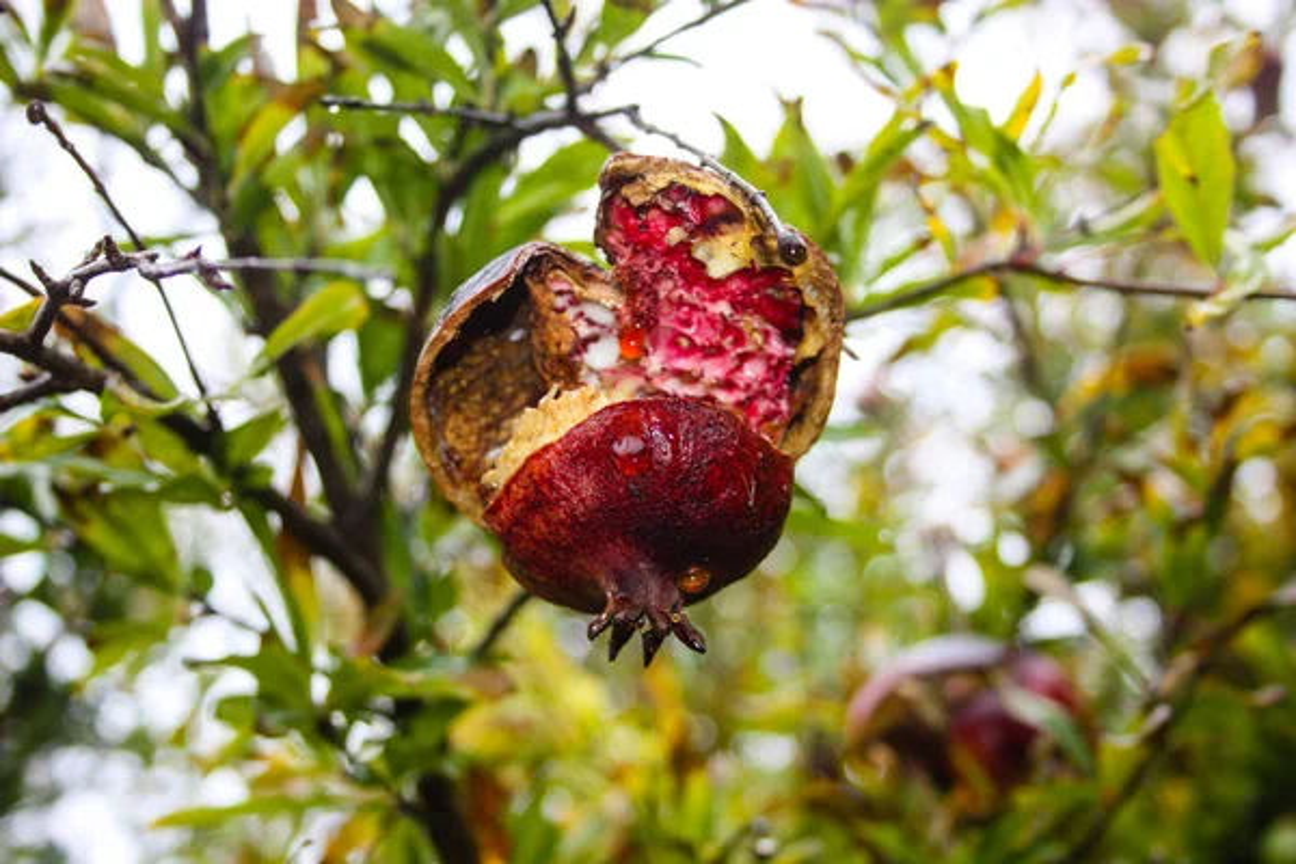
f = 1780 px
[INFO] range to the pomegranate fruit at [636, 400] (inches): 12.4
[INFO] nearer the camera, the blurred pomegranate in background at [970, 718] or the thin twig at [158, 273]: thin twig
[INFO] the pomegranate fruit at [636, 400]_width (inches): 3.3
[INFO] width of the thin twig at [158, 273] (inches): 0.2
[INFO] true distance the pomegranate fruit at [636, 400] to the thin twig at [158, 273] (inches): 3.5
